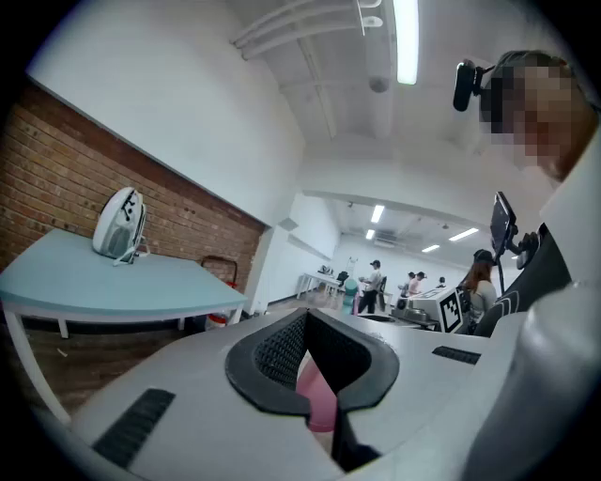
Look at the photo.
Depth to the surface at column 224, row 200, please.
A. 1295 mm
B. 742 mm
A
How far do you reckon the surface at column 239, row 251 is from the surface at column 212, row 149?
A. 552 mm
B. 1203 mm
B
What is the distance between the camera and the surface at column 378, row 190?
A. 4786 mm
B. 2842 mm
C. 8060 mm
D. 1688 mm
D
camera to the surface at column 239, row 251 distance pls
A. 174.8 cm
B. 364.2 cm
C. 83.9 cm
A
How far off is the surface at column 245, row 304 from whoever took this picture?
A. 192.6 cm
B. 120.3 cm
A
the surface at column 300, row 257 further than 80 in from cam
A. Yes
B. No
A
